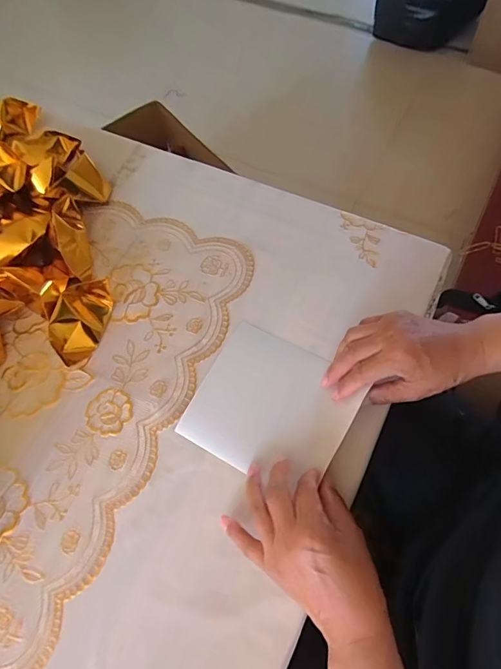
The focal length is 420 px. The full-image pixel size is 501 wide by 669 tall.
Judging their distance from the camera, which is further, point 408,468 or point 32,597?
point 408,468

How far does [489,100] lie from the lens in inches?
56.47

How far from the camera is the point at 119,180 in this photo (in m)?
0.567

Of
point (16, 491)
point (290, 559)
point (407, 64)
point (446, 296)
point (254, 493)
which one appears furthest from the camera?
point (407, 64)

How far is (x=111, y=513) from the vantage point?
38.5 centimetres

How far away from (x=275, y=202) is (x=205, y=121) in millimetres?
1274

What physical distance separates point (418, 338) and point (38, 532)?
0.381 m

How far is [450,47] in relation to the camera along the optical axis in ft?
4.660

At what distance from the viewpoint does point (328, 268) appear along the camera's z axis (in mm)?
486

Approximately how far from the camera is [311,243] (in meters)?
0.502

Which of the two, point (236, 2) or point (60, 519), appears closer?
point (60, 519)

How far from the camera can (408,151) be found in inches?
65.62

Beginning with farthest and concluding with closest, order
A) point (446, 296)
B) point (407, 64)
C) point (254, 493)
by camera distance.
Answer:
point (407, 64) → point (446, 296) → point (254, 493)

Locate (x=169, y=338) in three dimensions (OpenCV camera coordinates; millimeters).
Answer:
(-88, 5, 458)

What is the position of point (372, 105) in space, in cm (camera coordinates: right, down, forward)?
(46.1, -86.5, 158.1)

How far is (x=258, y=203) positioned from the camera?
1.738 ft

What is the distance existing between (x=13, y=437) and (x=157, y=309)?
193mm

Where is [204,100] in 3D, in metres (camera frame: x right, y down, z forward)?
(-0.175, -0.889, 1.593)

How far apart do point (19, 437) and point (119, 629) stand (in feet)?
0.655

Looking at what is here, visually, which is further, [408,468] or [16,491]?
[408,468]

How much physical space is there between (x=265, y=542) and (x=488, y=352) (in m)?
0.243

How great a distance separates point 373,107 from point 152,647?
1.758 m

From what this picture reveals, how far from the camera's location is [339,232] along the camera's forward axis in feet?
1.643
